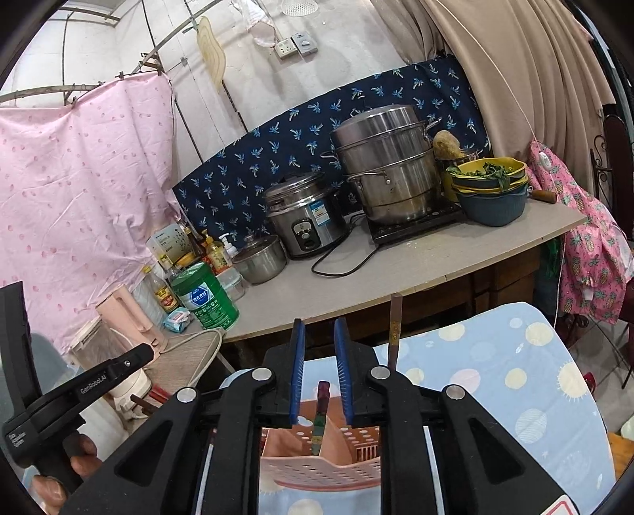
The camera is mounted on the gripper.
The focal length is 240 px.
So which is further, the surface at x=113, y=205 or the surface at x=457, y=268?
=> The surface at x=113, y=205
How far off is the surface at x=177, y=172 from the surface at x=484, y=91?
=> 1466 mm
Tell me the distance from the viewpoint to the surface at x=484, y=91.
=> 573 mm
Estimate, in the real 3D scene, the distance from the surface at x=113, y=205 to the surface at x=457, y=268.
=> 1180 mm
How far is the surface at x=345, y=264 to the surface at x=386, y=319?
=> 191 mm
camera to the surface at x=177, y=172 longer than camera to the surface at x=386, y=319?
=> Yes
